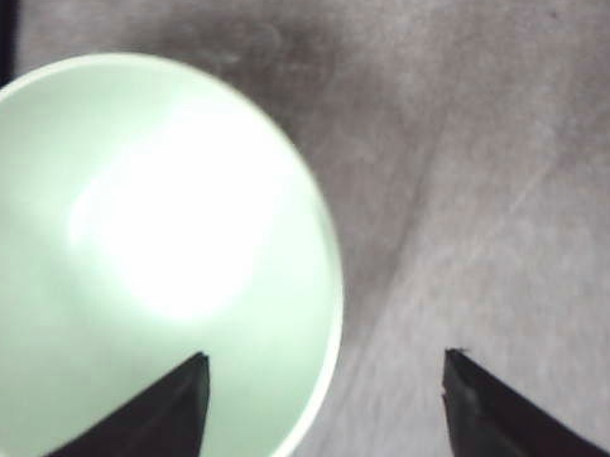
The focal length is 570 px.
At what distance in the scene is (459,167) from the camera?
0.199m

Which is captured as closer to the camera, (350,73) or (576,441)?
(576,441)

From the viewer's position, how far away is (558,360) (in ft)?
0.649

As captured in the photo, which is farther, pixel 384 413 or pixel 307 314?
pixel 384 413

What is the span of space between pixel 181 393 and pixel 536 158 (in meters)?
0.146

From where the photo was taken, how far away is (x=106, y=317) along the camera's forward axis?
23.3 cm

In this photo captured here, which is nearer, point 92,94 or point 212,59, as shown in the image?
point 92,94

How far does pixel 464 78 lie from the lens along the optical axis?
0.645 feet

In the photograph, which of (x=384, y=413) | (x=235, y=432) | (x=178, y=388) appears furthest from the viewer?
(x=384, y=413)

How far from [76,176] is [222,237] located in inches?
2.33

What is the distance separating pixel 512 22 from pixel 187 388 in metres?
0.160

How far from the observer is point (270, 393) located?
185 mm

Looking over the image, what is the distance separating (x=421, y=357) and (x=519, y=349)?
3.5 centimetres

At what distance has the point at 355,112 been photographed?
205 mm

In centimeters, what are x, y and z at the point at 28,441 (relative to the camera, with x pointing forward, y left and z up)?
(19.5, 9.2, -7.1)

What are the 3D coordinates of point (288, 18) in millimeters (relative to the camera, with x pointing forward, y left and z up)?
(207, 6, 76)

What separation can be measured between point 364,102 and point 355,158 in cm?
2.0

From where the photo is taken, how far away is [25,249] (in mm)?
218

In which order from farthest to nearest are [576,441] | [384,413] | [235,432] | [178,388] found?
[384,413]
[235,432]
[178,388]
[576,441]

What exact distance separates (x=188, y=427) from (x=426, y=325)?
118 mm

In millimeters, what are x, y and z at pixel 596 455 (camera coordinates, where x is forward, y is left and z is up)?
(80, -42, -32)

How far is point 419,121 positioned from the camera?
7.91 inches

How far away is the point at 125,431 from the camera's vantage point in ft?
0.296
